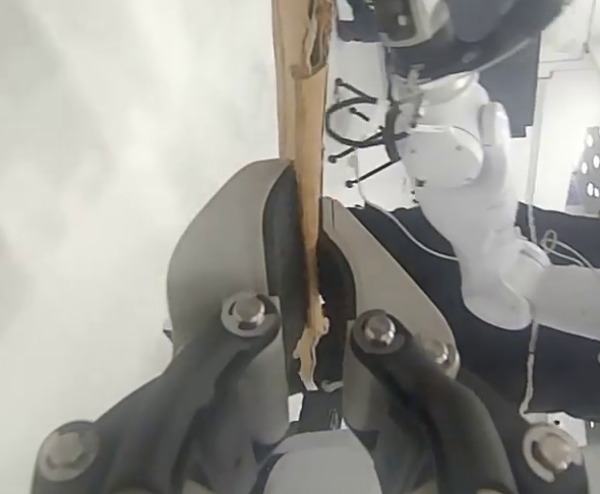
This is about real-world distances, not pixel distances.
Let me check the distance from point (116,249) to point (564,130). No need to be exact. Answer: 7.42m.
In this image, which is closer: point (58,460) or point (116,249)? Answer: Point (58,460).
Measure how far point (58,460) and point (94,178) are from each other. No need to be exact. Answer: 0.24m.
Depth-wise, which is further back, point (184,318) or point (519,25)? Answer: Point (519,25).
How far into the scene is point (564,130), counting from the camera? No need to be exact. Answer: 6.47m.
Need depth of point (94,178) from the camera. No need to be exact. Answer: 0.28m.
